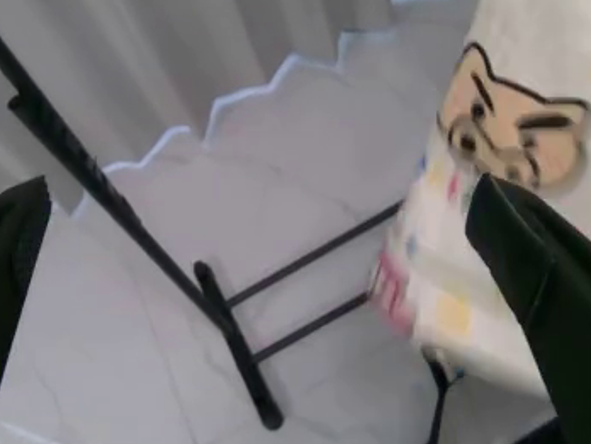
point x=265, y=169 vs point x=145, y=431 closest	Point x=145, y=431
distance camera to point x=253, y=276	1.23 m
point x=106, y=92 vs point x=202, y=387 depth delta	0.18 m
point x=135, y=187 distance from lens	1.44 m
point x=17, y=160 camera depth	1.28 m
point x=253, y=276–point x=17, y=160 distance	0.65 m
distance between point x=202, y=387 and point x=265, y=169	0.55 m
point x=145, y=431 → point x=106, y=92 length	0.79 m
